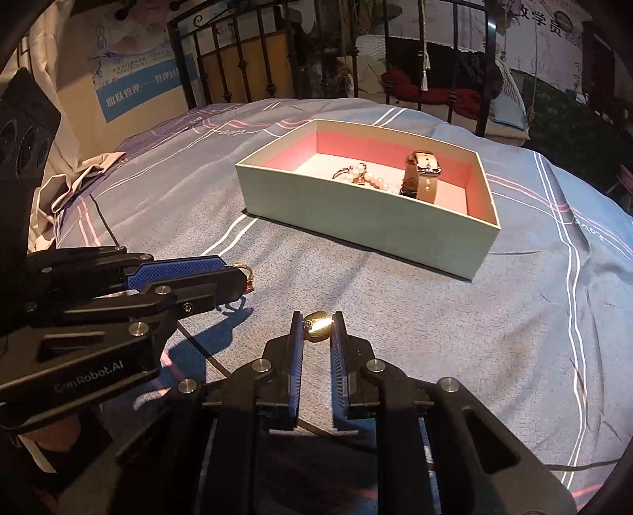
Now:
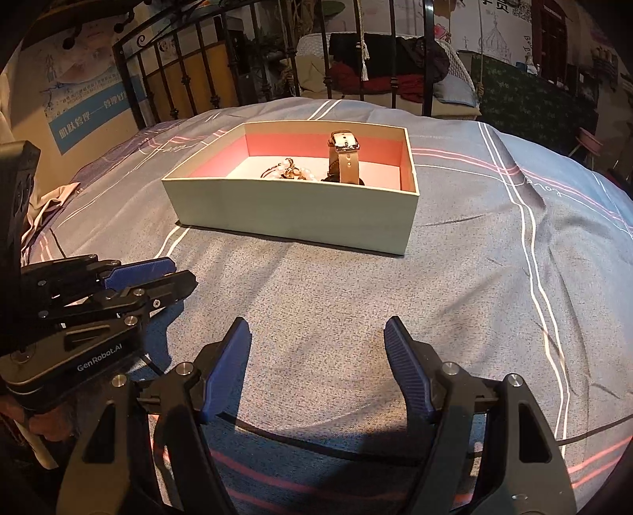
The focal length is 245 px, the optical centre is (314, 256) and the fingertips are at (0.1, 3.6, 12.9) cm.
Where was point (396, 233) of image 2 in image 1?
[471, 259]
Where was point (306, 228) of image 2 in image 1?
[385, 240]
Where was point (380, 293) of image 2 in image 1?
[452, 315]
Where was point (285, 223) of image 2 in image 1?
[364, 232]
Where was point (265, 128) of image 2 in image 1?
[337, 129]
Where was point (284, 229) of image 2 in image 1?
[362, 237]
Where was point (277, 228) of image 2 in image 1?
[354, 235]
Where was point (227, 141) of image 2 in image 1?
[299, 135]
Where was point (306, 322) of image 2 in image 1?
[384, 334]
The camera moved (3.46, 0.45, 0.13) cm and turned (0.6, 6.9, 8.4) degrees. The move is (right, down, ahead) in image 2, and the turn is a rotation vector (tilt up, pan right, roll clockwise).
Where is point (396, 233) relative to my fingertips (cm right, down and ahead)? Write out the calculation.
Match in image 1: (471, 259)
Lens distortion: too large to triangulate
Estimated depth: about 14.9 cm
Right of the camera: about 5.2 cm
Down from the camera: about -1.5 cm
Offset = (right, down, depth) - fingertips = (5.2, -1.5, 14.9) - (0.1, 3.6, 12.9) = (5.1, -5.1, 2.0) cm
Between the fingers? no
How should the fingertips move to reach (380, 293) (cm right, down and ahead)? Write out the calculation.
Match in image 1: (452, 315)
Lens distortion: too large to triangulate
Estimated depth: about 13.9 cm
Right of the camera = (x - centre x) * depth / focal length = (380 - 314) * 13.9 / 245 = 3.7 cm
Down from the camera = (y - centre y) * depth / focal length = (293 - 256) * 13.9 / 245 = 2.1 cm
Offset = (right, down, depth) - fingertips = (3.7, 2.1, 13.9) - (0.1, 3.6, 12.9) = (3.6, -1.5, 1.0) cm
Between the fingers? maybe
